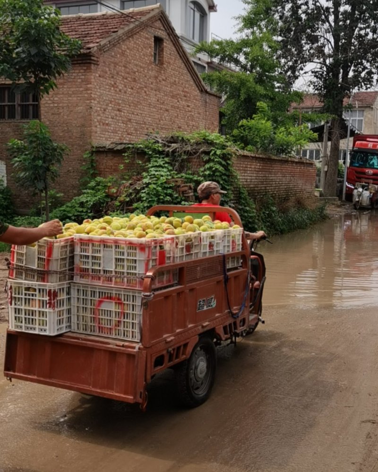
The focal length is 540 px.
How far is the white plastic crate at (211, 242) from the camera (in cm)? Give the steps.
Opposite edges: (211, 231), (211, 256)
Actual size ≈ 22.9 cm
Size in the image = 256 - 231 = 25 px
Depth = focal length * actual size / size in the image = 540 * 22.9 / 25 = 494.6 cm
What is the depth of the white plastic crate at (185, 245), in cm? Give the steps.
Opposite edges: (187, 233), (187, 261)
Actual size ≈ 23.2 cm
Size in the image = 261 - 233 = 28 px
Depth = focal length * actual size / size in the image = 540 * 23.2 / 28 = 447.4 cm
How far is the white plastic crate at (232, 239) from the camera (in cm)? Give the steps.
Opposite edges: (234, 225), (234, 252)
Actual size ≈ 26.5 cm
Size in the image = 252 - 225 = 27 px
Depth = focal length * actual size / size in the image = 540 * 26.5 / 27 = 530.0 cm
